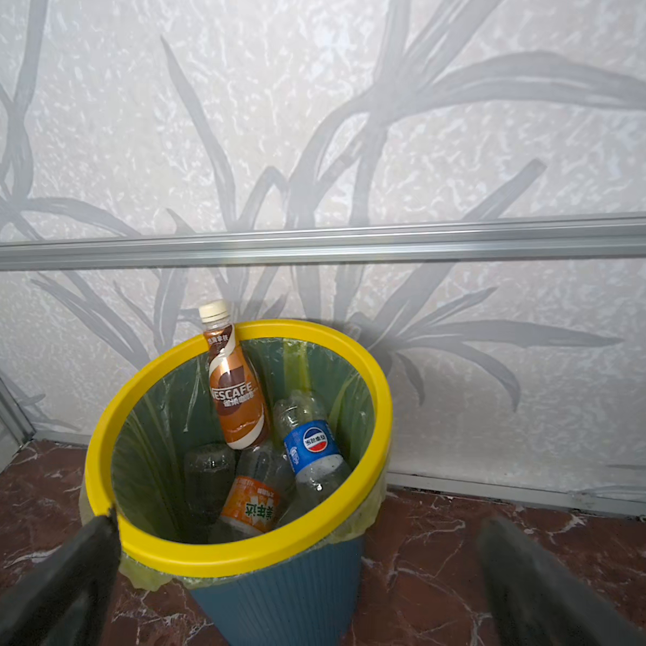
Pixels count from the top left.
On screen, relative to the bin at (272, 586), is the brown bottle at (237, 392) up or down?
up
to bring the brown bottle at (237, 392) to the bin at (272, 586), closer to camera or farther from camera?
closer
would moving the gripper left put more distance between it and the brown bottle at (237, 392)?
no
